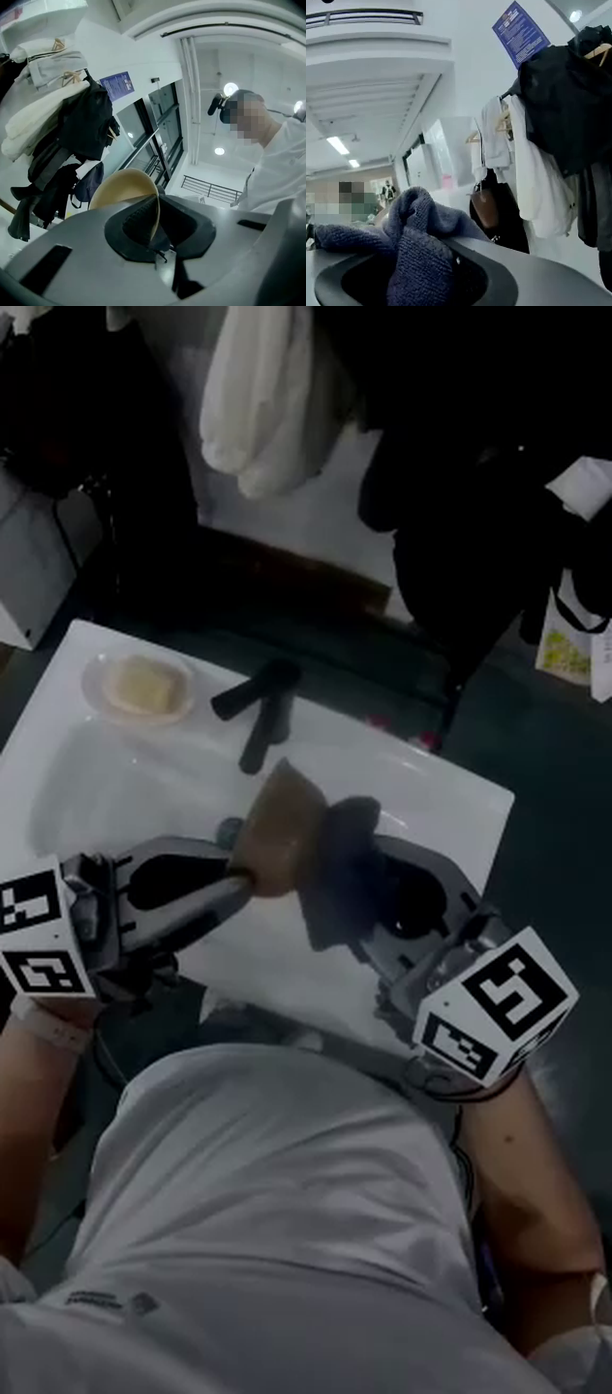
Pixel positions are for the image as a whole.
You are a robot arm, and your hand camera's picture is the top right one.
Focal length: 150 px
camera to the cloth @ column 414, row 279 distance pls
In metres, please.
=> Approx. 0.063 m
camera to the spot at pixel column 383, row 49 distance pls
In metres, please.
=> Approx. 1.207 m
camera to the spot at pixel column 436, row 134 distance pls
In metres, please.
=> Approx. 1.476 m
